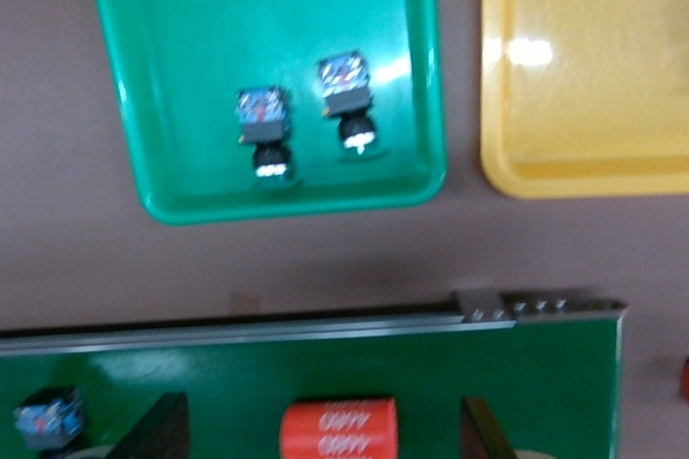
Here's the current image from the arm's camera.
**Question:** If I pad the canvas so the shallow green plastic tray at pixel 205,24 ends up centred, which side needs the extra padding, right or left?
**Answer:** left

**Question:** If arms enter from the left and right edges of the photo and the nearer arm always does the grasp, should the right arm take the shallow green plastic tray at pixel 205,24?
**Answer:** no

